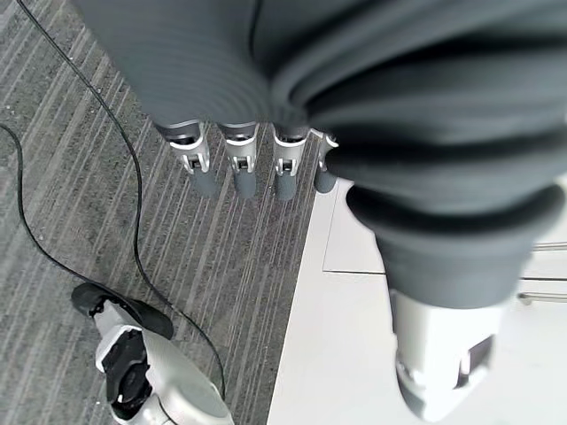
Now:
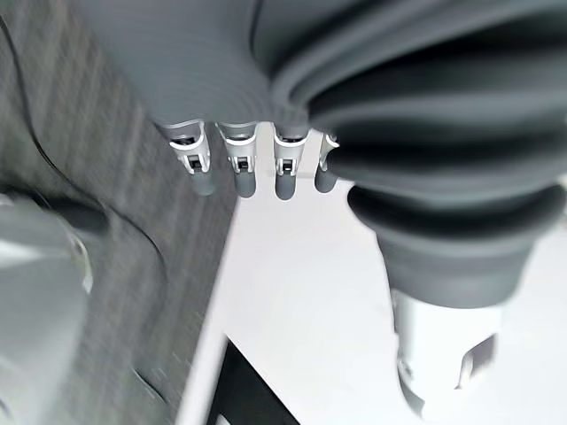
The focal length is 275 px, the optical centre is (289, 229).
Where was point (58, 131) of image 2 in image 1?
[152, 240]
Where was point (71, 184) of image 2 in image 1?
[150, 287]
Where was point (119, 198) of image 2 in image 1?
[187, 301]
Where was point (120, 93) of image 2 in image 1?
[205, 210]
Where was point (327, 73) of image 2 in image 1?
on the gripper
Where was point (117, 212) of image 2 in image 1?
[184, 315]
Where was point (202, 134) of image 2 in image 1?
on the gripper
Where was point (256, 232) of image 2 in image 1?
[311, 339]
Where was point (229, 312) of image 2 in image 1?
out of view
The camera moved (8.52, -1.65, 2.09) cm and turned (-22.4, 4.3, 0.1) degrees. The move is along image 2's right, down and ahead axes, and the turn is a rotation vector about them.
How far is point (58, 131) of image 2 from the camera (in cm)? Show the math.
Match in image 1: (152, 240)
Lens distortion: small
With the camera's turn undone = (152, 240) rotated by (22.4, -4.3, -0.1) degrees = (115, 127)
Disparity in x = 115 - 58 = 57 px
Pixels from centre = 115 - 289 = -174 px
Depth = (focal length · move right - pixels from centre · move ahead) / disparity = (275 · 8.52 - (-174) · 2.09) / 57 = (2343 - (-363.66)) / 57 = 2706.66 / 57 = 47.5 cm
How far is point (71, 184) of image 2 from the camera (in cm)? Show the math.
Match in image 1: (150, 287)
Lens distortion: small
With the camera's turn undone = (150, 287) rotated by (22.4, -4.3, -0.1) degrees = (124, 178)
Disparity in x = 124 - 71 = 53 px
Pixels from centre = 124 - 289 = -165 px
Depth = (focal length · move right - pixels from centre · move ahead) / disparity = (275 · 8.52 - (-165) · 2.09) / 53 = (2343 - (-344.85)) / 53 = 2687.85 / 53 = 50.7 cm
